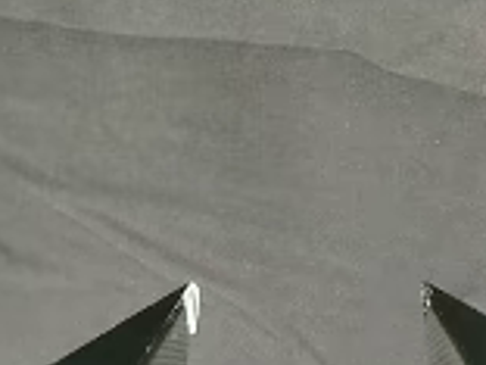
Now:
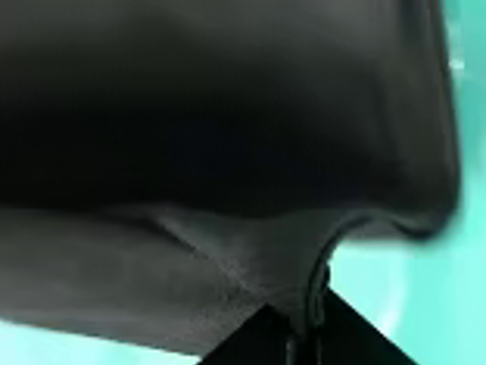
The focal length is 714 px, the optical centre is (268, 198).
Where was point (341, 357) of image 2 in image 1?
on the gripper
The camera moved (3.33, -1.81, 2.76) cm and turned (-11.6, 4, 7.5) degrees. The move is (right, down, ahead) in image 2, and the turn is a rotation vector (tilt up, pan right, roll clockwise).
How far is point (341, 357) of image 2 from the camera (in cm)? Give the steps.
In image 1: it moves with the camera, so can't triangulate
Depth by eye ~ 12.9 cm
